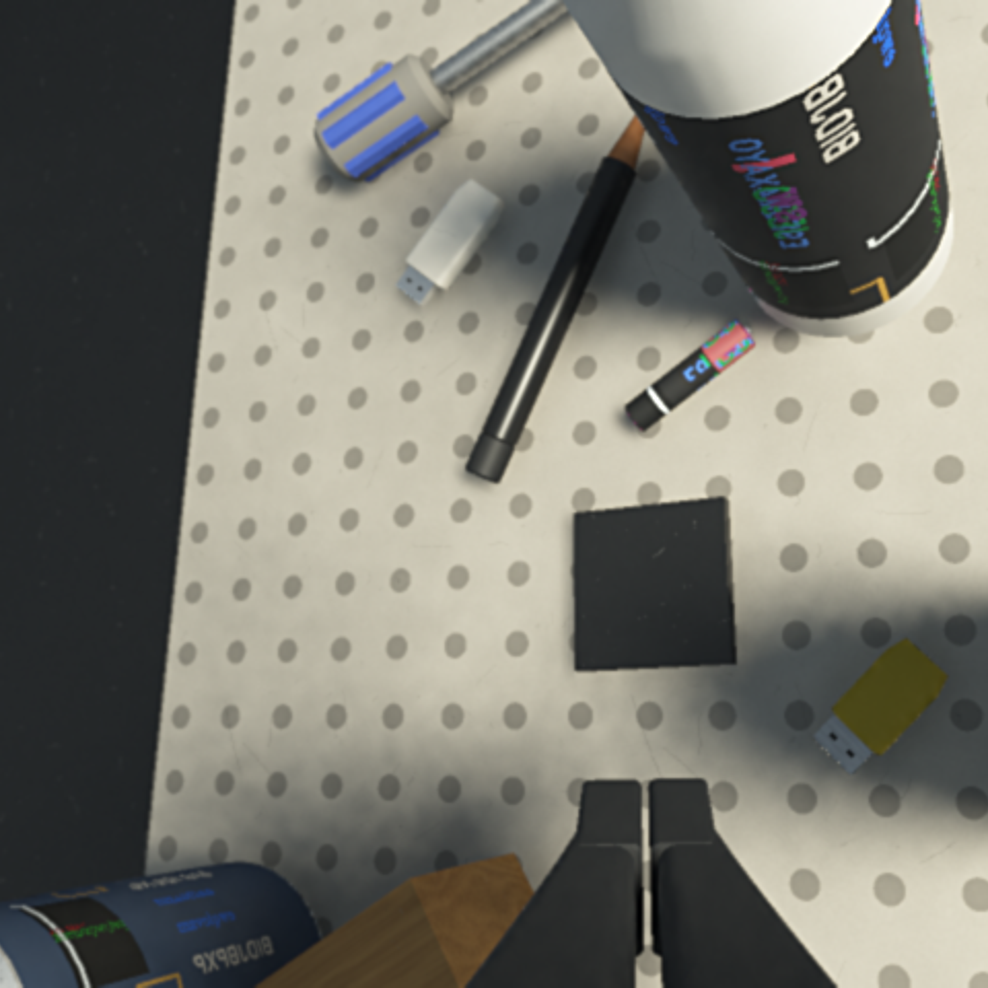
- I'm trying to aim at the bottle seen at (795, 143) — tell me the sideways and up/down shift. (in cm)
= 3.0 right / 12.2 up
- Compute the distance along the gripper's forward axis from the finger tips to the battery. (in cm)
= 14.7
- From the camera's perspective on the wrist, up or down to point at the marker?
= up
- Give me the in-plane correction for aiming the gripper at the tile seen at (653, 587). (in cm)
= 0.4 right / 1.1 up
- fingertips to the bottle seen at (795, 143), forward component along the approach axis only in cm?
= 4.9
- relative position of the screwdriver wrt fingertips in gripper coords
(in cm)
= 7.9 left / 17.0 up / 20.6 forward
